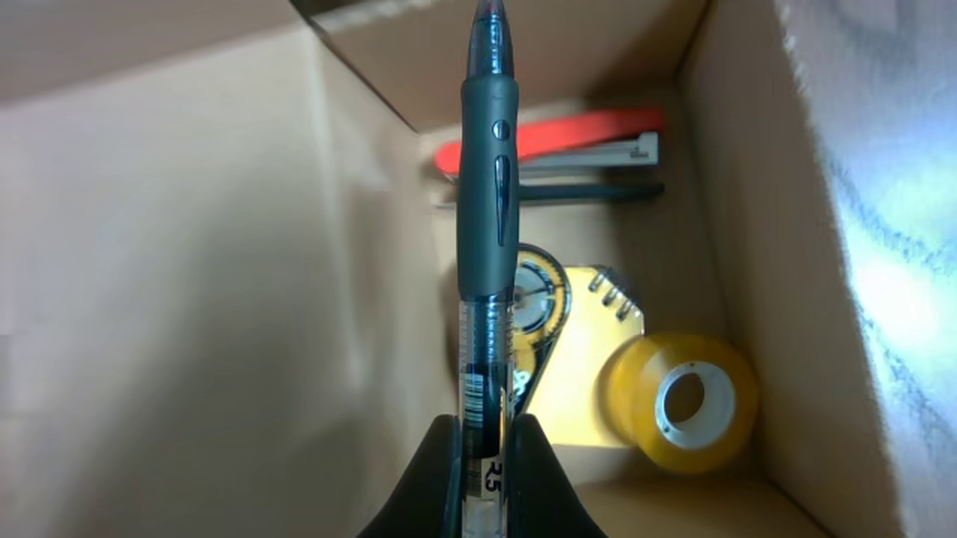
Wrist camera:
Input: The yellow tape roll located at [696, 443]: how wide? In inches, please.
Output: approximately 2.4 in
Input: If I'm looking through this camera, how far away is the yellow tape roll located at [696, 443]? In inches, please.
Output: approximately 7.6 in
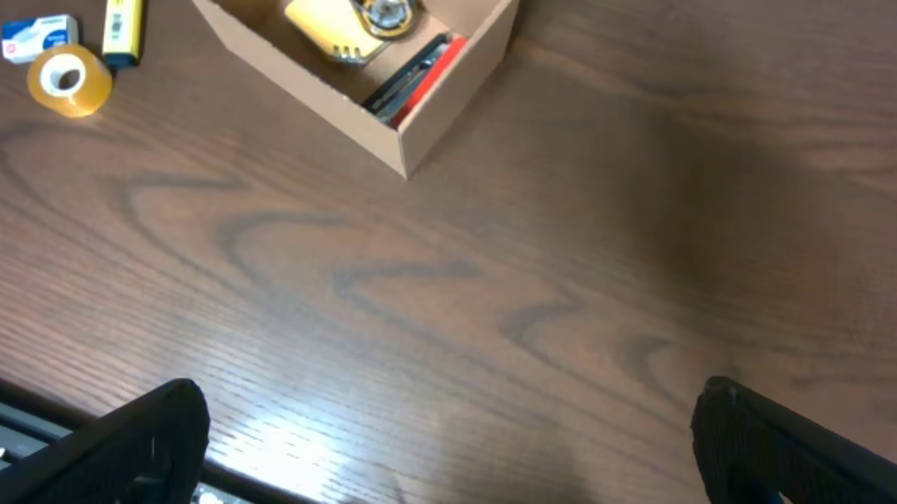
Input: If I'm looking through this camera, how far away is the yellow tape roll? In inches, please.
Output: approximately 15.9 in
